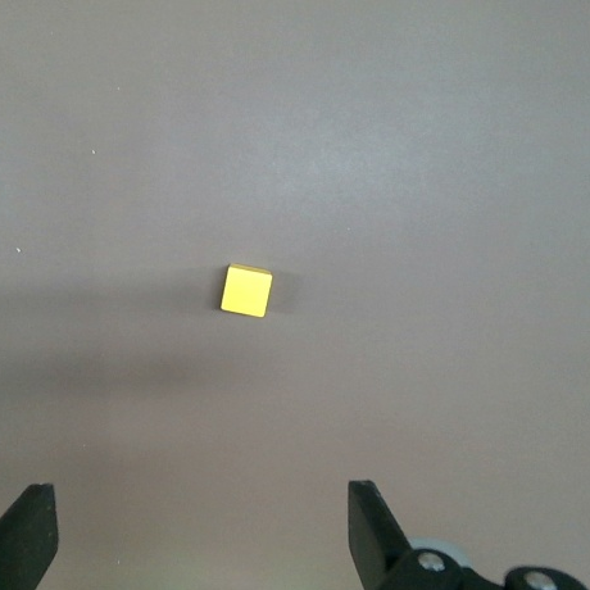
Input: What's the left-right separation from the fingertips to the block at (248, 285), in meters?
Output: About 0.029 meters to the right, I think.
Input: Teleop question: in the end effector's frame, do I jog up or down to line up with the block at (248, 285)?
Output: It's up.
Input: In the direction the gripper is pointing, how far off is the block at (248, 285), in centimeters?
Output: Close to 40.8 centimeters.
